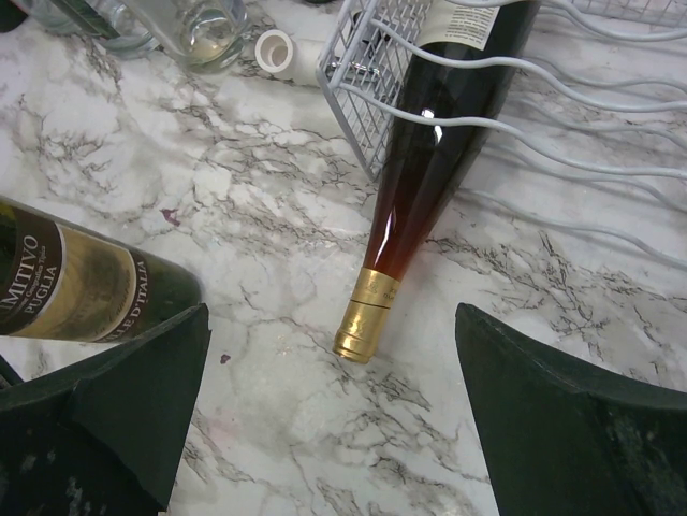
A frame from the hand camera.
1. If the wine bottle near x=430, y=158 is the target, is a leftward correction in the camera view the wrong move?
yes
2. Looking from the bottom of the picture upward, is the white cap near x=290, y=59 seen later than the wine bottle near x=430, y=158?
yes
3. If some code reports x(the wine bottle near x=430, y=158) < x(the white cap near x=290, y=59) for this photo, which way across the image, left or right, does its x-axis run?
left
